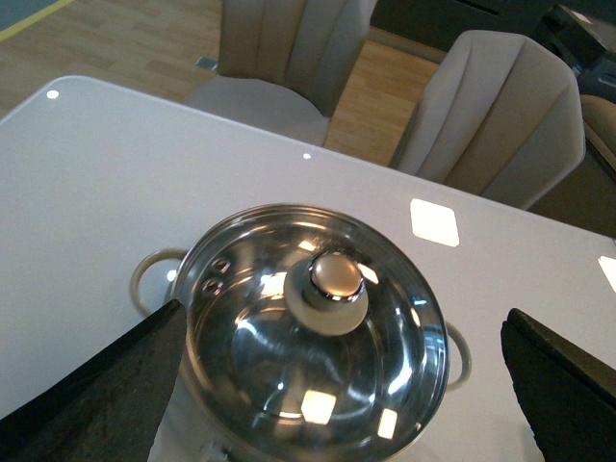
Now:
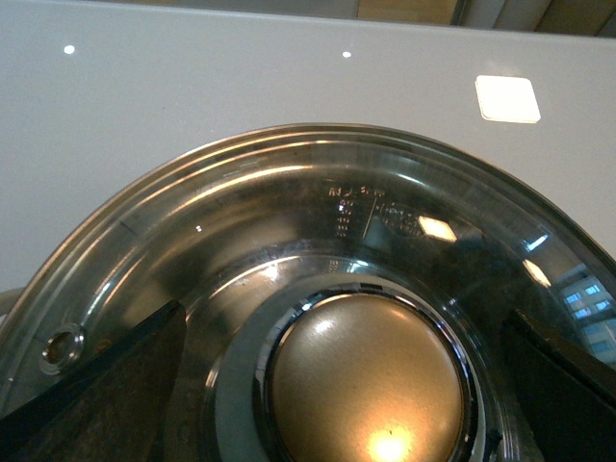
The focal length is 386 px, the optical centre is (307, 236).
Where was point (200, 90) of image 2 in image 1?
[229, 171]
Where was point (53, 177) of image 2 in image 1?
[130, 202]
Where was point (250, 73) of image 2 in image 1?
[262, 167]
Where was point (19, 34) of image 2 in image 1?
[113, 108]
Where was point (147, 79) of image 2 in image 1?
[196, 156]
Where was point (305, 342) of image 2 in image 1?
[318, 261]
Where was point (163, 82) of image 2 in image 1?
[205, 160]
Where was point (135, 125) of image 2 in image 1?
[185, 182]
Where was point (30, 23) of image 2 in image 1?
[121, 103]
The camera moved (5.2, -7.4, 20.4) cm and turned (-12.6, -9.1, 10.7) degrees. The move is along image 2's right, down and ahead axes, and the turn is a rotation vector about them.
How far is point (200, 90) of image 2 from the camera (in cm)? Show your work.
In image 1: (229, 171)
Lens distortion: small
Without the rotation = (229, 171) rotated by (12.6, 9.1, -10.7) degrees = (269, 93)
Shift in x = 269 - 200 = 69 px
Pixels from centre = 269 - 307 = -38 px
Depth = (focal length * move right - pixels from centre * move ahead) / shift = (386 * 5.2 - (-38) * 20.4) / 69 = (2007.2 - (-775.2)) / 69 = 2782.4 / 69 = 40.3 cm
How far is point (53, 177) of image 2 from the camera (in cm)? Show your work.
In image 1: (130, 202)
Lens distortion: small
Without the rotation = (130, 202) rotated by (12.6, 9.1, -10.7) degrees = (184, 146)
Shift in x = 184 - 53 = 131 px
Pixels from centre = 184 - 307 = -123 px
Depth = (focal length * move right - pixels from centre * move ahead) / shift = (386 * 5.2 - (-123) * 20.4) / 131 = (2007.2 - (-2509.2)) / 131 = 4516.4 / 131 = 34.5 cm
